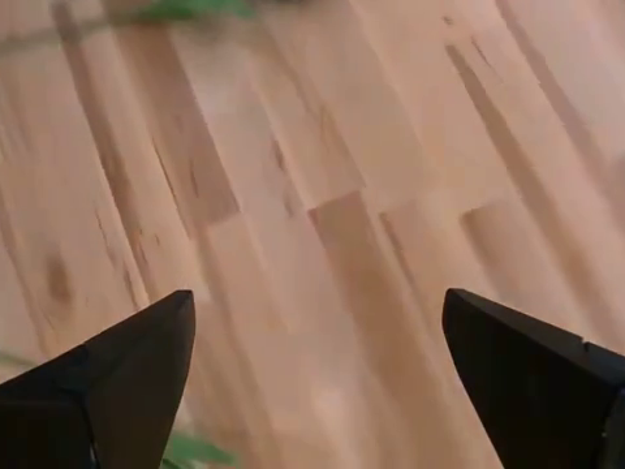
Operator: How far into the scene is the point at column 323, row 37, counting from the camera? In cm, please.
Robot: 31.5
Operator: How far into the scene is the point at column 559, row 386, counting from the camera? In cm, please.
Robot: 7.1
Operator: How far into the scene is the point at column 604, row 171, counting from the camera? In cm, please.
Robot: 28.9
